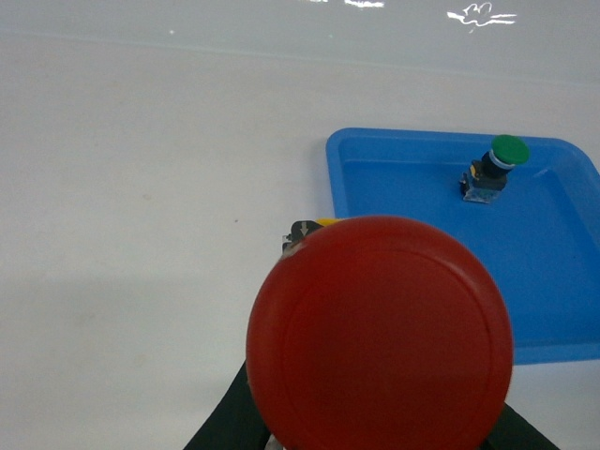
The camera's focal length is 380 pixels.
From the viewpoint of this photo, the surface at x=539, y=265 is 39.5 centimeters away.
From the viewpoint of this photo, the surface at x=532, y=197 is 44.3 centimeters away.
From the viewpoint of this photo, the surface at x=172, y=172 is 39.2 centimeters away.
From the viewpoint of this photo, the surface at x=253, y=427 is 6.1 centimeters away.
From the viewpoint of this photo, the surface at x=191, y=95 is 45.4 centimeters away.
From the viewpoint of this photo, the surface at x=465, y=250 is 6.0 centimeters away.
